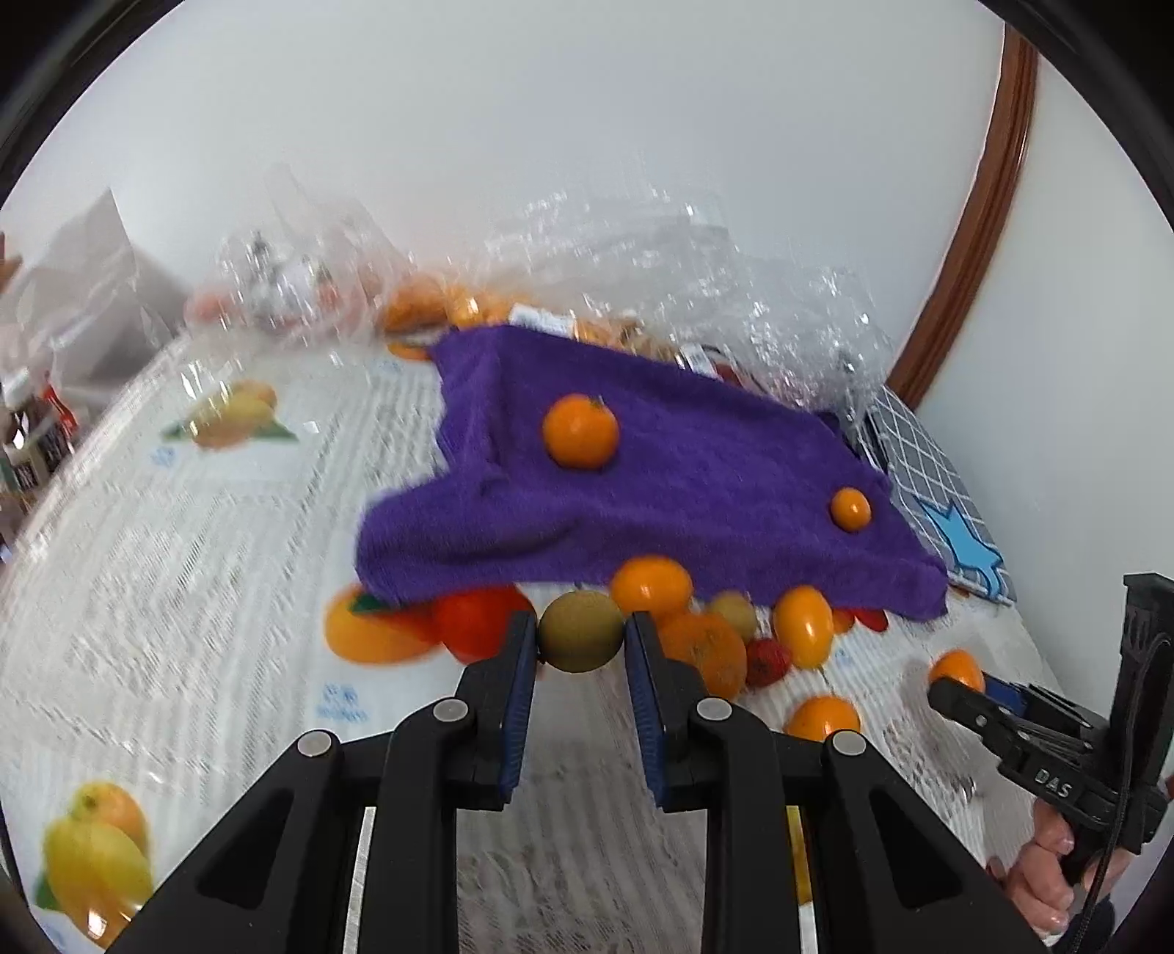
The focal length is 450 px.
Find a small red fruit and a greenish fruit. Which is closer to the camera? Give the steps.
Small red fruit: pixel (768, 660), depth ~ 17.5 cm
Greenish fruit: pixel (580, 630), depth ~ 11.4 cm
Comparison: 11.4 < 17.5
Closer: greenish fruit
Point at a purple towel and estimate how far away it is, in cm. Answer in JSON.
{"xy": [723, 481], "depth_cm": 30.5}
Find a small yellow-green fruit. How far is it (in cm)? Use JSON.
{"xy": [731, 604], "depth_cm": 18.7}
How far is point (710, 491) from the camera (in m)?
0.289
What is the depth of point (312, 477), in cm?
19.1
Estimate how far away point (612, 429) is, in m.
0.247
